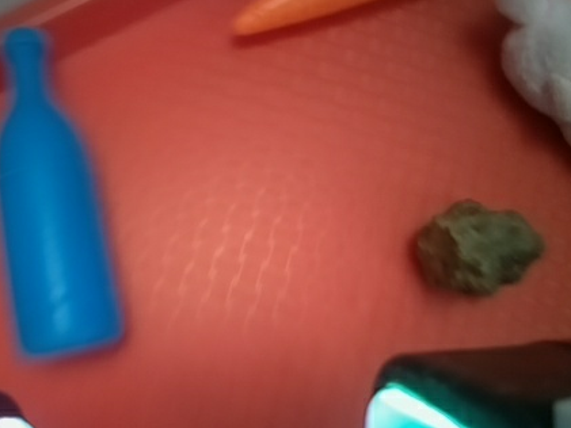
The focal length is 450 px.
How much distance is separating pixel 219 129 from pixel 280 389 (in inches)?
3.75

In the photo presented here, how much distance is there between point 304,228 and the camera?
0.535ft

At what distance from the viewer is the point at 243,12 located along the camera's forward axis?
17.2 centimetres

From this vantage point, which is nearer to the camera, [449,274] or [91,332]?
[91,332]

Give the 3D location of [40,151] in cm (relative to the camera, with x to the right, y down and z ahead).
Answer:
(-7.5, -2.0, 13.0)

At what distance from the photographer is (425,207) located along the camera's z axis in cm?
17.3

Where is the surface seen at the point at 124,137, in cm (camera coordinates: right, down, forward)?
(-5.8, -2.9, 16.0)

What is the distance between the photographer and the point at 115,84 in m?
0.164

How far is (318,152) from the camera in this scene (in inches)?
6.72

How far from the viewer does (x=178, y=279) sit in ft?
0.496

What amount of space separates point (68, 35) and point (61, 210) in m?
0.075

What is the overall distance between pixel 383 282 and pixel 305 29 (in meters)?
0.101

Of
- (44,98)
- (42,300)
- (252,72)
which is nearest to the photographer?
(42,300)

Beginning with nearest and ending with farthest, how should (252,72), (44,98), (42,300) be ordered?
1. (42,300)
2. (44,98)
3. (252,72)

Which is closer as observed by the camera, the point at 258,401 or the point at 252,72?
the point at 258,401

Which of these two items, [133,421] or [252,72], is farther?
[252,72]

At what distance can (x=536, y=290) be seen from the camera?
173mm

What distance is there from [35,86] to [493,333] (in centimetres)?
18.1

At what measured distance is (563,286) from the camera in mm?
175

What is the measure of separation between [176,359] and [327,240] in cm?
6.7

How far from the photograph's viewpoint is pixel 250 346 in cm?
15.0

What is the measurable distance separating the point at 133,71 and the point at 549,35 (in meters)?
0.148

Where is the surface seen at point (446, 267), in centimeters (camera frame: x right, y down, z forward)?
(5.0, 1.7, 14.6)
